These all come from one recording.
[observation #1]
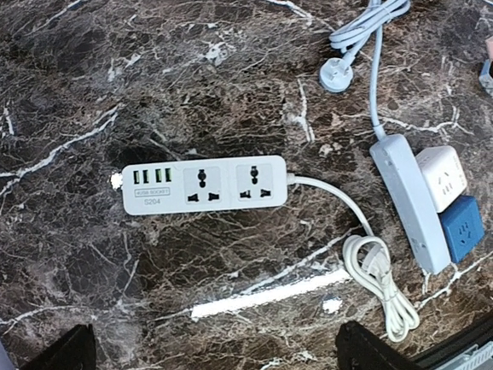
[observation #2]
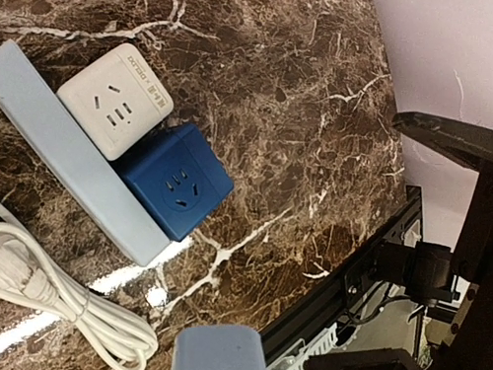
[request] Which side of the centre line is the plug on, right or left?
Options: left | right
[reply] left
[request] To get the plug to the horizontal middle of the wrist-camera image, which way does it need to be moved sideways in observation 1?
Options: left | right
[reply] left
